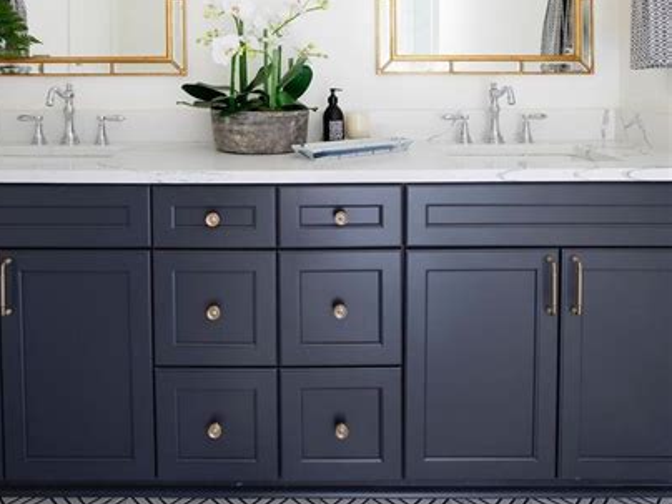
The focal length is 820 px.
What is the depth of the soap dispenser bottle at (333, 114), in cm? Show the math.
Endpoints: (333, 88), (333, 141)
Actual span ≈ 15.9 cm
Span in pixels = 141 - 88 = 53 px
Depth = focal length × actual span / span in pixels = 820 × 15.9 / 53 = 246.0 cm
